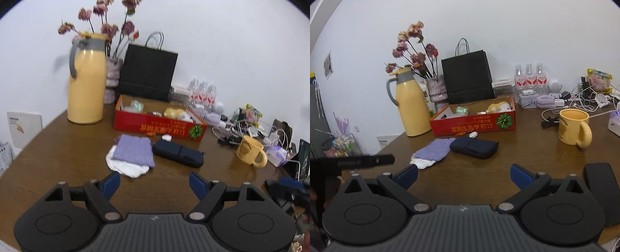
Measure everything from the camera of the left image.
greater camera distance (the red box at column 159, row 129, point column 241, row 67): point column 241, row 67
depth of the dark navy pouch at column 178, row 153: 369 mm
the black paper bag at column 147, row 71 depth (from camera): 635 mm
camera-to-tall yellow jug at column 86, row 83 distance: 387 mm
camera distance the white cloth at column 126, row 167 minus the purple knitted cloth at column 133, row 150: -63 mm
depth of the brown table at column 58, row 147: 311 mm
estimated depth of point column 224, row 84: 801 mm
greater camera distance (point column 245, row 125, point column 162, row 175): point column 245, row 125
